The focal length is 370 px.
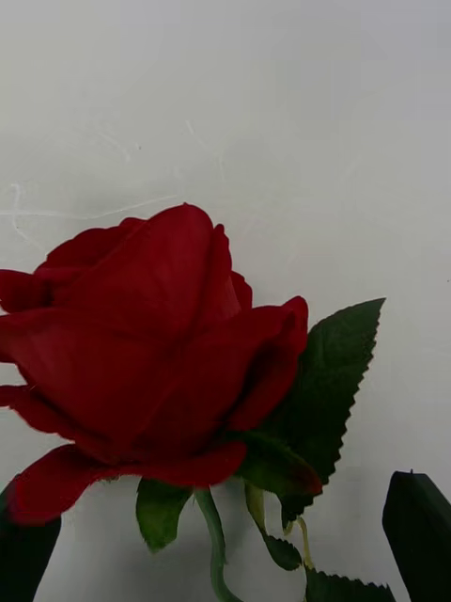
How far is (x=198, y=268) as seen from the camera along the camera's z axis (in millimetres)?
81

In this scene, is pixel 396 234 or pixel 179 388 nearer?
pixel 179 388

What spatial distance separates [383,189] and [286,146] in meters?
0.046

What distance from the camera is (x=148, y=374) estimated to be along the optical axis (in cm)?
7.6

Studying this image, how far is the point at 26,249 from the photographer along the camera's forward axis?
13.3cm

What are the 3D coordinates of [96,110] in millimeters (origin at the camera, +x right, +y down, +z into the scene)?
(-47, -71, 136)

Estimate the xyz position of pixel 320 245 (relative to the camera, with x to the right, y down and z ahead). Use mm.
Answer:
(40, -23, 150)

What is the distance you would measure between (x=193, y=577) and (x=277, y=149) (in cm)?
17.2

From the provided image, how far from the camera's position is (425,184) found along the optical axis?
0.158m

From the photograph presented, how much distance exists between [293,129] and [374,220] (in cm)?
5.0

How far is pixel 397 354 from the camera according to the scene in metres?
0.156

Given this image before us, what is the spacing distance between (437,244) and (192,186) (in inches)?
4.25

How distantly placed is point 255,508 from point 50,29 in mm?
193

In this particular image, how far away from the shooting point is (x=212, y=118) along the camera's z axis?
143 mm

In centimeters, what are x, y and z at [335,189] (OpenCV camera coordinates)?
(4.6, -4.6, 15.1)

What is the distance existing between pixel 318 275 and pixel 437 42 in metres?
0.116

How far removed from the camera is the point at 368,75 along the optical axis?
0.154 metres

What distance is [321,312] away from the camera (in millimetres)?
150

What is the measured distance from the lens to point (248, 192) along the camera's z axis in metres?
0.146

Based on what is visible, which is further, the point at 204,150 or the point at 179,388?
the point at 204,150
